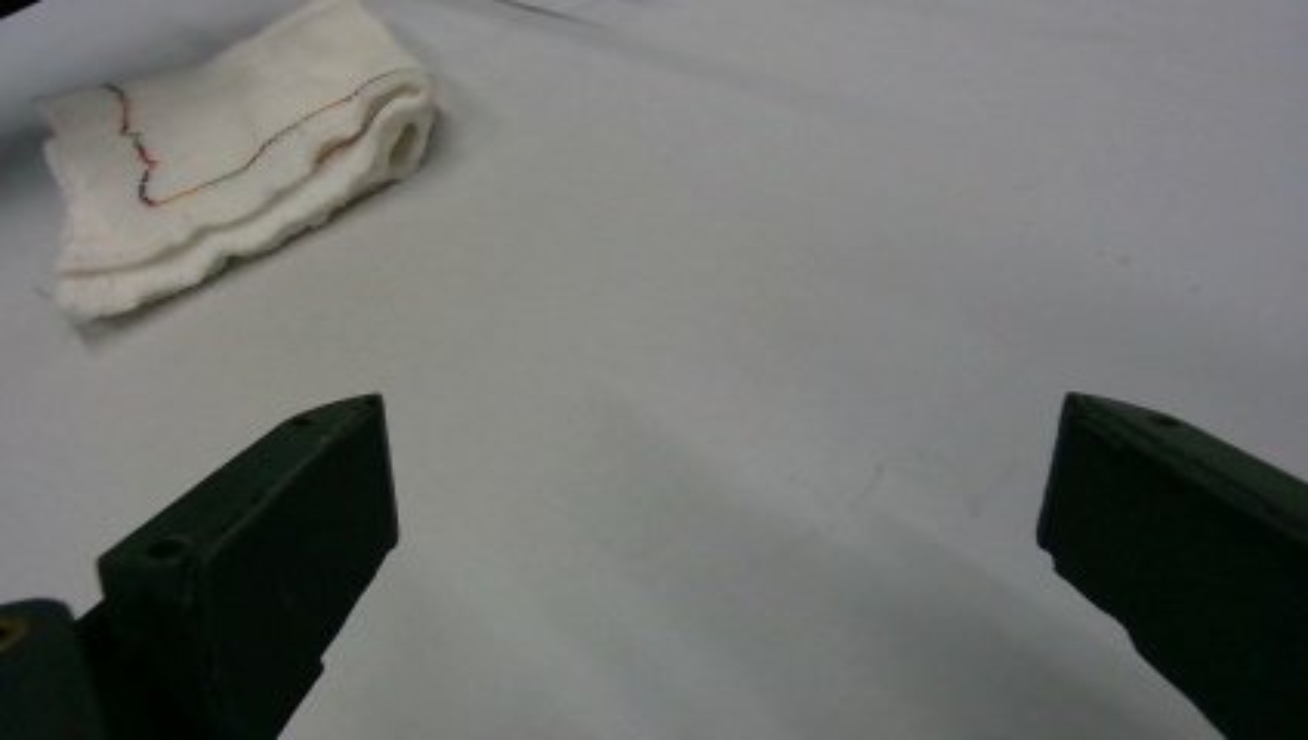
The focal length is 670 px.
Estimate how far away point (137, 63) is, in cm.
35.3
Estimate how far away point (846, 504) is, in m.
0.134
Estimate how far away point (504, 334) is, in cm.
18.1
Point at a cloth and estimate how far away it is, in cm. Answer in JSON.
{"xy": [232, 146], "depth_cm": 24.2}
